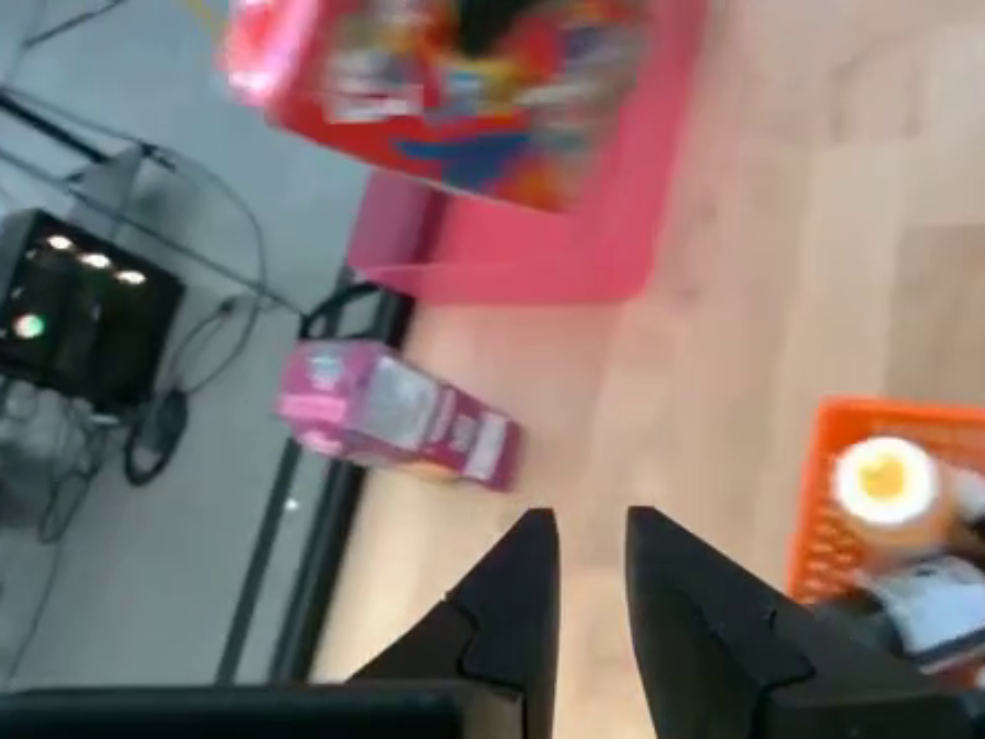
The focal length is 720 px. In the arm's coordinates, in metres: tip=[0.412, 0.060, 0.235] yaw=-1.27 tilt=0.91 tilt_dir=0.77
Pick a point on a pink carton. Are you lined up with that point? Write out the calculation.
Pink carton: at (395, 418)
Spot straight below the gripper: (836, 660)
Offset right in the image: about -0.158 m
Offset up in the image: about 0.107 m
Image right, in the arm's axes = (cos(yaw), sin(yaw)) = (cos(-1.27), sin(-1.27)) = (0.296, -0.955)
Image up, in the arm's axes = (-sin(yaw), cos(yaw)) = (0.955, 0.296)
Move = offset right * image right + offset up * image up = -0.158 * (0.296, -0.955) + 0.107 * (0.955, 0.296) = (0.055, 0.183) m
New position = tip + move = (0.412, 0.060) + (0.055, 0.183) = (0.467, 0.243) m
Length of the move = sqrt(0.055^2 + 0.183^2) = 0.191 m
Lined up (within 0.02 m)? 0.191 >= 0.02, so no
